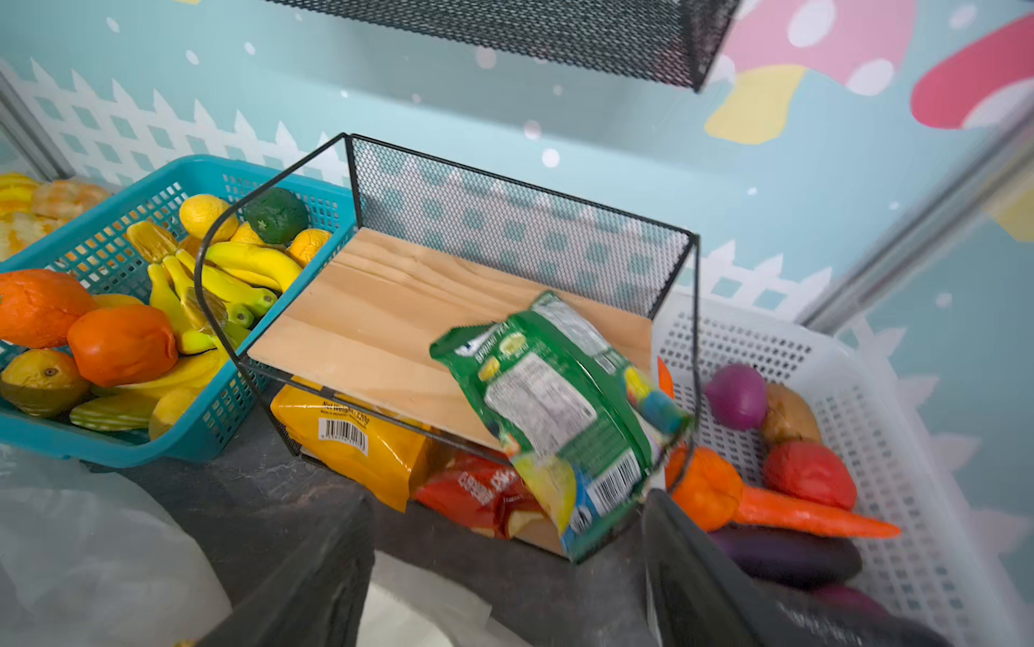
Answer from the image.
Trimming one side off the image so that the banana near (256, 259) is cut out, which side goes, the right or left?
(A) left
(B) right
A
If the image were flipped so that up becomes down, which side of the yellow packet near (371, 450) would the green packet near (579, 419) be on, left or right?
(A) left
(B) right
B
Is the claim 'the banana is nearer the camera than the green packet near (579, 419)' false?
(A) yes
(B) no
A
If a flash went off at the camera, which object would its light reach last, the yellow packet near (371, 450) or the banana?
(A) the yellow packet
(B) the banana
B
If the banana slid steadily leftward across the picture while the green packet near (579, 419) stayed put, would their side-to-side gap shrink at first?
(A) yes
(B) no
B
